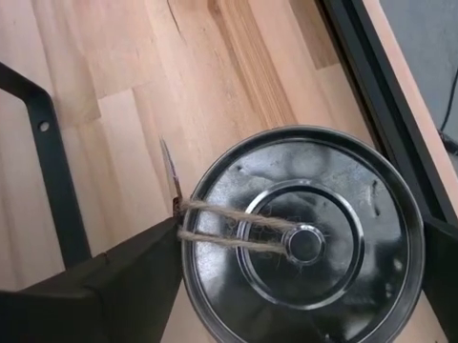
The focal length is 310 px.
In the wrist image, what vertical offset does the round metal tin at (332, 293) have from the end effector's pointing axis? down: 20 millimetres
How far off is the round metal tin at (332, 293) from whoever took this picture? approximately 106 millimetres
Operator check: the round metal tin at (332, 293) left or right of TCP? right
